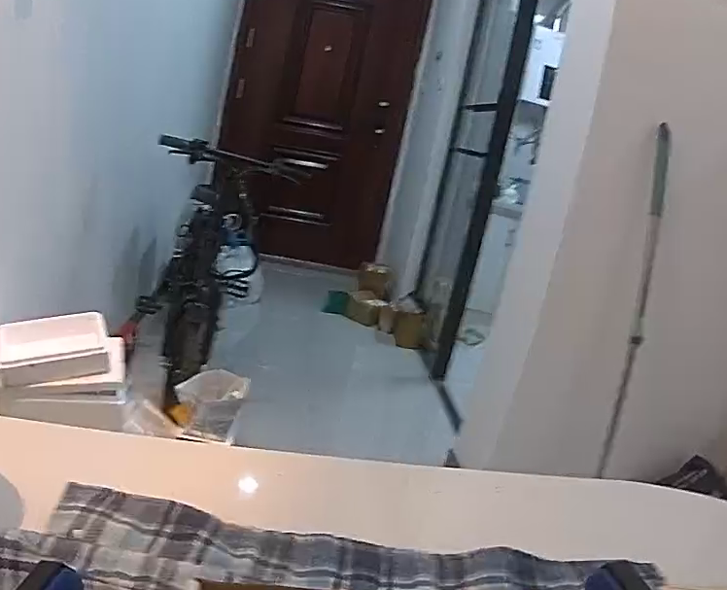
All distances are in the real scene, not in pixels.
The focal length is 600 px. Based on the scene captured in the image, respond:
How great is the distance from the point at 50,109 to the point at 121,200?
30.99 inches

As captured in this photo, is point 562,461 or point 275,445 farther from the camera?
point 275,445

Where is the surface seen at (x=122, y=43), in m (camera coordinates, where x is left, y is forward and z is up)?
(0.722, 1.637, 0.809)

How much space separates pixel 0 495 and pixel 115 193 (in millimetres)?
1832

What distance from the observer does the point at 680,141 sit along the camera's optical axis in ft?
4.382

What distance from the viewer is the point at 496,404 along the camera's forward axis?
1599mm

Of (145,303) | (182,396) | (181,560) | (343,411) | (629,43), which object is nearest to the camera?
(181,560)

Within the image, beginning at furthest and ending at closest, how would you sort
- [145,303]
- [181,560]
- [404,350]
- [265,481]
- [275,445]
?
[404,350] → [145,303] → [275,445] → [265,481] → [181,560]

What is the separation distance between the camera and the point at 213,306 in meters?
1.854

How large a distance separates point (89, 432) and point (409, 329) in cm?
261.6

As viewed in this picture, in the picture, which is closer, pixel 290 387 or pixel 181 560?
pixel 181 560

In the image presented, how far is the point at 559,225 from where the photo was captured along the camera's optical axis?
1410 millimetres

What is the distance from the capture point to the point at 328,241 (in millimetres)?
4051

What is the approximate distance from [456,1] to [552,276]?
2399 mm

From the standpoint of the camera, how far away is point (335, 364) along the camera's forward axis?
2.565m

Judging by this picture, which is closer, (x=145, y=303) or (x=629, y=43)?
(x=629, y=43)

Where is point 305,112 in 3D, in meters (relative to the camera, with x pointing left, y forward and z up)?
(0.367, 3.819, 1.217)

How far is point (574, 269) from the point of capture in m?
1.400

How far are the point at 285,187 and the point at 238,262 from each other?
4.088 feet

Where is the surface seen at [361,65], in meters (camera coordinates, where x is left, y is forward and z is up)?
(0.003, 3.769, 1.531)

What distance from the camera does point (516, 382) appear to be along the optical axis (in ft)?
4.905

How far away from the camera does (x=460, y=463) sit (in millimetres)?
1786

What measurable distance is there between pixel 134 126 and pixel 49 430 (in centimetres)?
188.0
